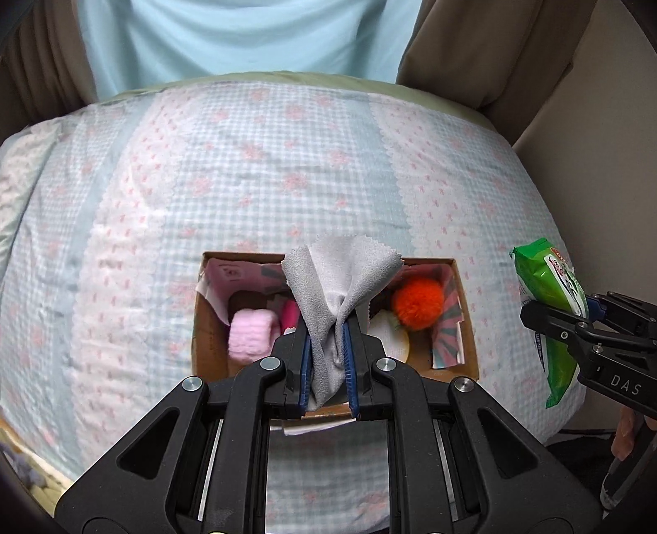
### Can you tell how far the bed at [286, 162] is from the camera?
~441 mm

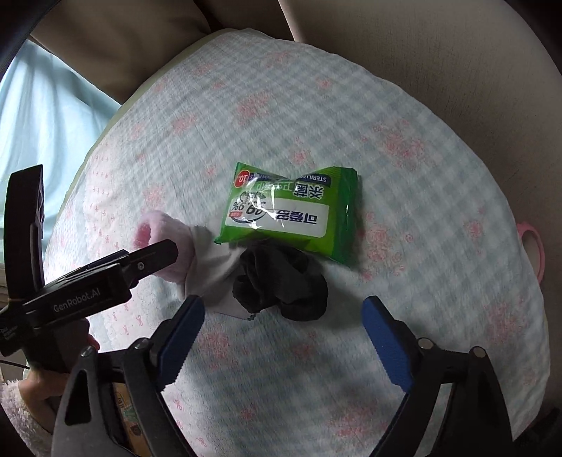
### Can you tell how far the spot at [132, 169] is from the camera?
~282 mm

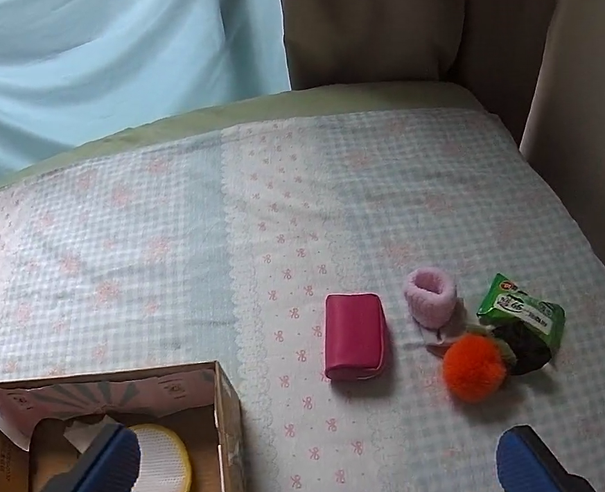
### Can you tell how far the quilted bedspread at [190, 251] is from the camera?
~625 mm

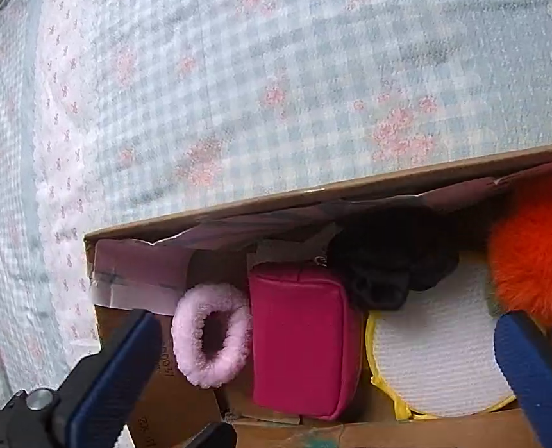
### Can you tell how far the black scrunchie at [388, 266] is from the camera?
~186 mm

